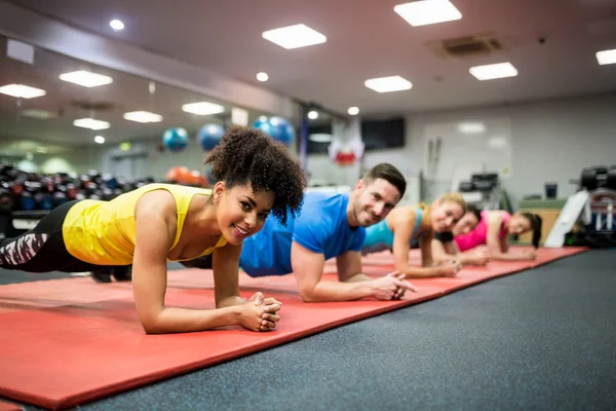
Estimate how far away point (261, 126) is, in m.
7.406
